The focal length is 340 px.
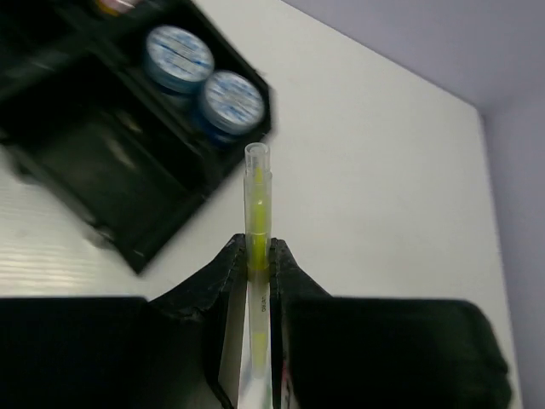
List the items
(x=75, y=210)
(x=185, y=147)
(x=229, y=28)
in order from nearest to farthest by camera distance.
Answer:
(x=75, y=210) → (x=185, y=147) → (x=229, y=28)

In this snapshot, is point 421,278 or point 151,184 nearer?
point 151,184

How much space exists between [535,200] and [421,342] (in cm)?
83.6

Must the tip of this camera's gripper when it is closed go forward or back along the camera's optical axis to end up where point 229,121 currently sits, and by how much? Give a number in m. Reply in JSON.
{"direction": "forward", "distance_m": 0.207}

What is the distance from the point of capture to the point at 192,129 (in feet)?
1.058

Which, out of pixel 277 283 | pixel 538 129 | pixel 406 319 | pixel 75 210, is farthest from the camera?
pixel 538 129

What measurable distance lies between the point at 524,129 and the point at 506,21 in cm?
25.6

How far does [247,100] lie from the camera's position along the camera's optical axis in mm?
372

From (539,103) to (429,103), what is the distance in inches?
9.35

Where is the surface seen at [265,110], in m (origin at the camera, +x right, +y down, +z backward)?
(-0.009, -0.116, -0.401)

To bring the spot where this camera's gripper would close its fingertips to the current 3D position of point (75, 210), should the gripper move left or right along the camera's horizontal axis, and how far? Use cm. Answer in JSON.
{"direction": "left", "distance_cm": 14.7}

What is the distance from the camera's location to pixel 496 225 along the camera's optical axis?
2.356ft

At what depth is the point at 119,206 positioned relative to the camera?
34.5 centimetres

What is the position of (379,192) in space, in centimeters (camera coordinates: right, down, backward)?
(17.7, -2.6, -55.2)

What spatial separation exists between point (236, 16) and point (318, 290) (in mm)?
507

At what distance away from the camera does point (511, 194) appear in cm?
72.2

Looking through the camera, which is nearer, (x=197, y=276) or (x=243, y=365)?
(x=197, y=276)

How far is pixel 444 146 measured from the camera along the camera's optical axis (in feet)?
2.250

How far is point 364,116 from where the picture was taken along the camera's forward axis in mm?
582

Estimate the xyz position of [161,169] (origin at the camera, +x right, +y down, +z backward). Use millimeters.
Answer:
(-123, -43, -370)

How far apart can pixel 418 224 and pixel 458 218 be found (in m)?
0.126

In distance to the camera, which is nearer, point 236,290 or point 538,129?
point 236,290

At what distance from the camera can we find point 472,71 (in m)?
0.695

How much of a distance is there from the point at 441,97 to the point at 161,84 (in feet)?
2.082

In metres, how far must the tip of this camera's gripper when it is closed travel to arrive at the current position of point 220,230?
0.254

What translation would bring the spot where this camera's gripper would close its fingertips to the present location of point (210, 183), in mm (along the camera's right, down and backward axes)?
(-60, -42, -209)

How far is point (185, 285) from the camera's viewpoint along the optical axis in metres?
0.091
